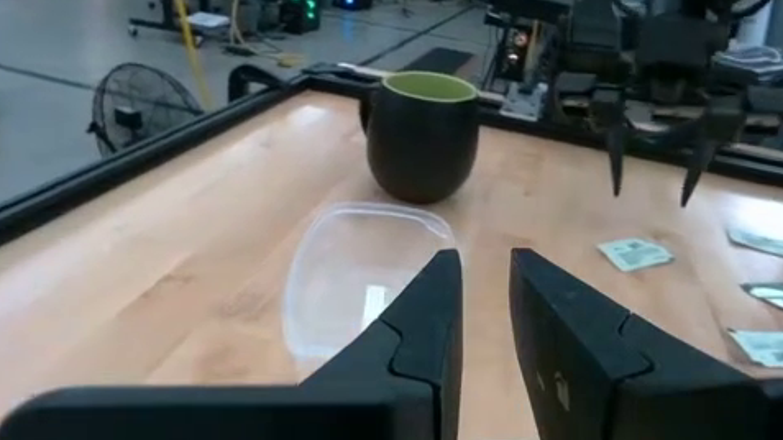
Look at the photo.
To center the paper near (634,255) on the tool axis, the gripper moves 16 centimetres to the right and 17 centimetres down.
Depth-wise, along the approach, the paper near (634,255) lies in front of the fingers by 32 centimetres.
